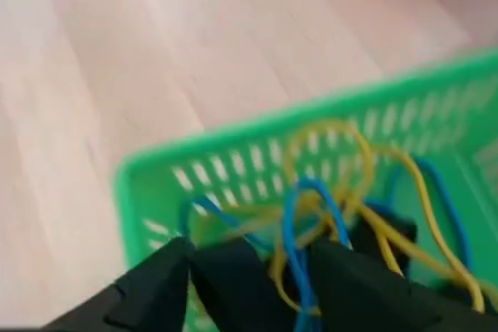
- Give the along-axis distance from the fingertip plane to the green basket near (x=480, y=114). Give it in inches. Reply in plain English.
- The fingertips would draw even with the green basket near (x=480, y=114) after a forward move of 1.6 inches.
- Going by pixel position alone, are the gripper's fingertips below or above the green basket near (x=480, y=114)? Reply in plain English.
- In the 2D image, the gripper's fingertips are below the green basket near (x=480, y=114).
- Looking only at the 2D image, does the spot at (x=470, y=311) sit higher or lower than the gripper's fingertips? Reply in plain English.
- The spot at (x=470, y=311) is lower in the 2D image.
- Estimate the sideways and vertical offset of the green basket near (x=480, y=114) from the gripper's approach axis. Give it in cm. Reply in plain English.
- The in-plane displacement from the gripper axis to the green basket near (x=480, y=114) amounts to 8.7 centimeters right and 3.6 centimeters up.
